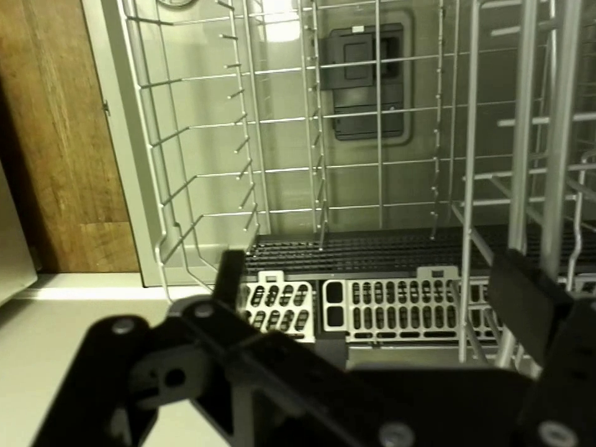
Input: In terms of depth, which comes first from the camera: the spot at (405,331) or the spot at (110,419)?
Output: The spot at (110,419)
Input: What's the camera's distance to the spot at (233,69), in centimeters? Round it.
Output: 62cm
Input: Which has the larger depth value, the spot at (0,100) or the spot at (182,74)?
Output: The spot at (0,100)
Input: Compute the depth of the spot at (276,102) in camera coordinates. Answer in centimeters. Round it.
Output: 63cm
